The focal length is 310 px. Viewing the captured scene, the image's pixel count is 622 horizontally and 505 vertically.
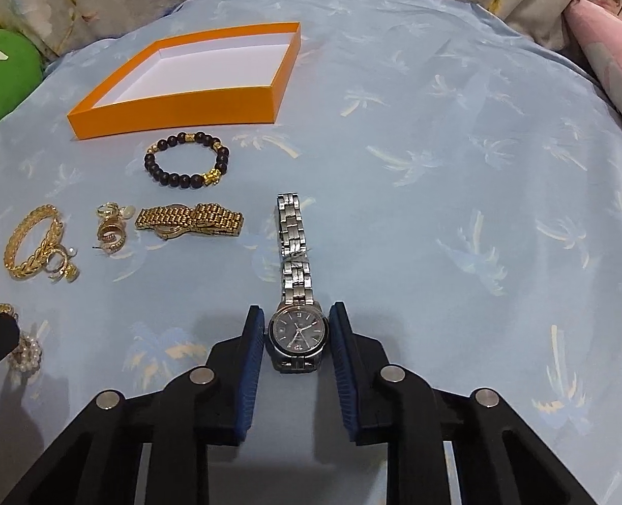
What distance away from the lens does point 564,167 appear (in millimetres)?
198

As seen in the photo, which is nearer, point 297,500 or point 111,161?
point 297,500

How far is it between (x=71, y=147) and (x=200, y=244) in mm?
213

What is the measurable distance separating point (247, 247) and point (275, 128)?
4.37 inches

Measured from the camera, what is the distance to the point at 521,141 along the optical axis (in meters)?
0.217

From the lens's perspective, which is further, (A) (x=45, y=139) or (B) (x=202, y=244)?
(A) (x=45, y=139)

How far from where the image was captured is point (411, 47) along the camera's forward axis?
31.1 cm

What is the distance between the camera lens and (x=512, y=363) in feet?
0.370

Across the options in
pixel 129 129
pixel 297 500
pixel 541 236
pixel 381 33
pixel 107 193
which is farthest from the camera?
pixel 381 33

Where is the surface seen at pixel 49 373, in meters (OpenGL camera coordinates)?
(-0.130, -0.063, -0.108)

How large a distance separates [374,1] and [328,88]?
282 millimetres

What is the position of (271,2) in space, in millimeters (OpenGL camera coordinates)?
(-56, 383, -369)

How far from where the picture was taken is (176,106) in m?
0.212

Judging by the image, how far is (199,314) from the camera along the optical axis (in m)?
0.132

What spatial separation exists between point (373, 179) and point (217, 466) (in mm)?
168

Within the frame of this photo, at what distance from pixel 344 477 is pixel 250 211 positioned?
0.448 feet

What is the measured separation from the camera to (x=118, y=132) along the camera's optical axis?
22.9 cm

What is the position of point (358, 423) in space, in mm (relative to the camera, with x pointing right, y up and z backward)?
(11, -39, -64)

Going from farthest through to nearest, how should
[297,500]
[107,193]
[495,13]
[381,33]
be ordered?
1. [495,13]
2. [381,33]
3. [107,193]
4. [297,500]

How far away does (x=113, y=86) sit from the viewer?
269 millimetres

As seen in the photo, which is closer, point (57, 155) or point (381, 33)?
point (57, 155)

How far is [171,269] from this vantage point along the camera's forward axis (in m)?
0.147

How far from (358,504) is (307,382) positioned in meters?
0.053
